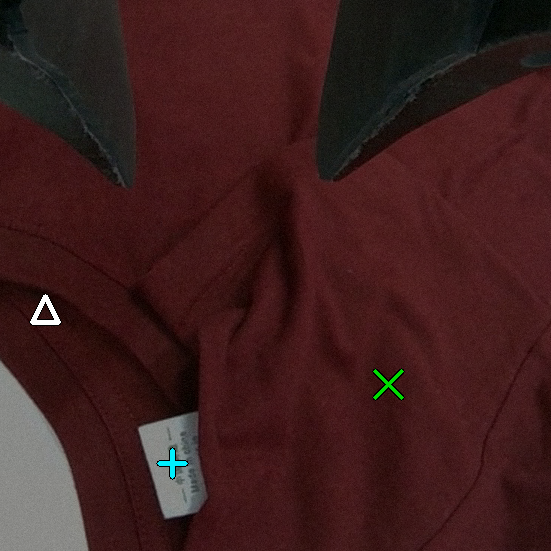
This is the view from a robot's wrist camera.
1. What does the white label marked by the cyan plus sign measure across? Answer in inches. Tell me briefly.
0.6 inches
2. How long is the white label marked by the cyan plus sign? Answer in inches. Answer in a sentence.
It measures roughly 1.2 inches.
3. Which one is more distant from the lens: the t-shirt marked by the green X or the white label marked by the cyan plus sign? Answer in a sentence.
The t-shirt lies farther out.
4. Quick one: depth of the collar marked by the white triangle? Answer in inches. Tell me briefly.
Close to 7.9 inches.
